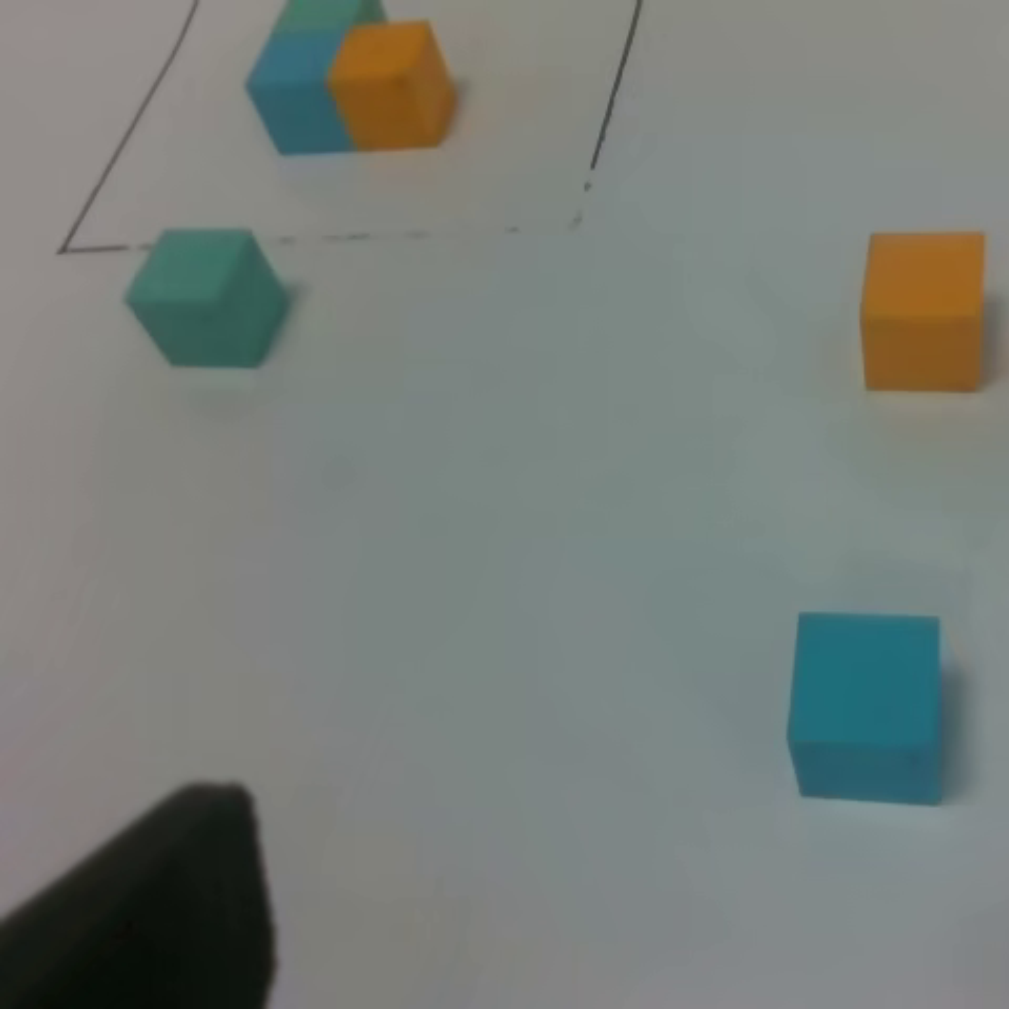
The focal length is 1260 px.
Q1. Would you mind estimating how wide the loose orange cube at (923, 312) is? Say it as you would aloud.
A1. Four centimetres

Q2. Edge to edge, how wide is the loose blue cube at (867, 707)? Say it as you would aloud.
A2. Four centimetres

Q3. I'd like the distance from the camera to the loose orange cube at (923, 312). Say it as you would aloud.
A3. Forty-three centimetres

